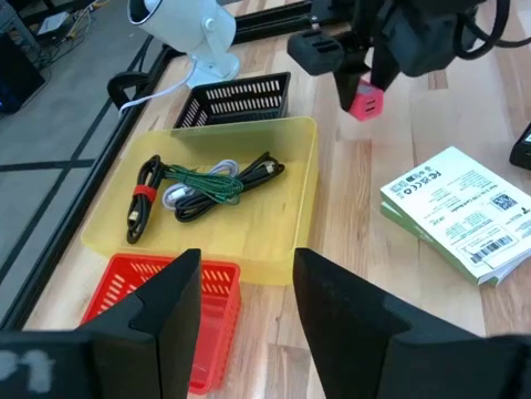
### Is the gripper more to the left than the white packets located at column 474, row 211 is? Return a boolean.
true

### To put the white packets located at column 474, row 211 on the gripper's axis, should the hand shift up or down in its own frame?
down

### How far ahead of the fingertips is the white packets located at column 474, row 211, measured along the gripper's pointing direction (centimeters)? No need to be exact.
about 19 centimeters

